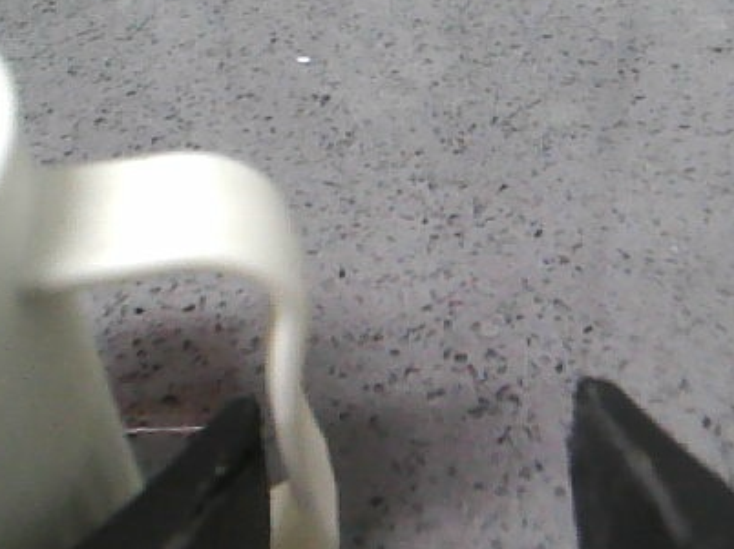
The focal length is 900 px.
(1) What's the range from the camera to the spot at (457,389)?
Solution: 18.2 cm
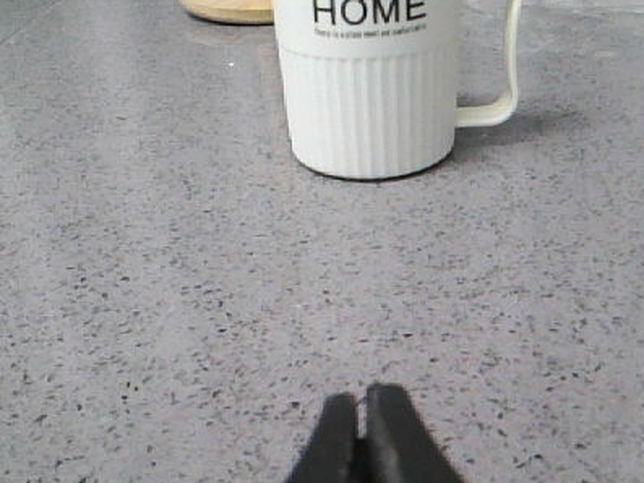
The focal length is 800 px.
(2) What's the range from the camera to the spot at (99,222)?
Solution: 32.7 cm
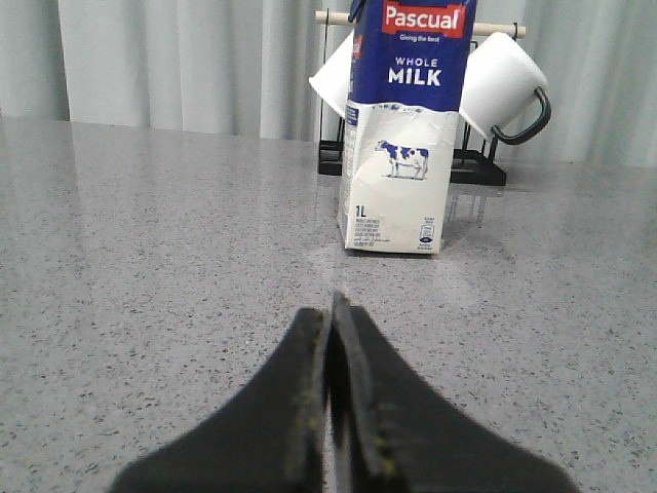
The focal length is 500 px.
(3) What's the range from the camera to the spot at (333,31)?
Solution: 71.6 cm
